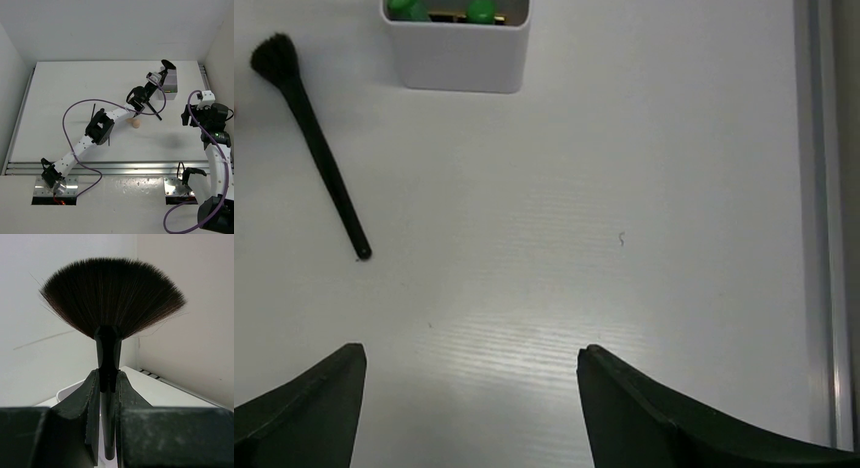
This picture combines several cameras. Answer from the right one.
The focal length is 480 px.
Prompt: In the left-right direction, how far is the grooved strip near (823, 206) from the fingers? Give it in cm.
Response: 25.7 cm right

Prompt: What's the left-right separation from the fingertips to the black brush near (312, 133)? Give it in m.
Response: 0.116 m left

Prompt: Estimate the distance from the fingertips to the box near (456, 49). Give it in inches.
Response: 9.5 in

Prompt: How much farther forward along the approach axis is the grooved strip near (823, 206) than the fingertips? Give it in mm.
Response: 187 mm

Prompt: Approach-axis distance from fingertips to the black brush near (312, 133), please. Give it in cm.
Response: 23.0 cm

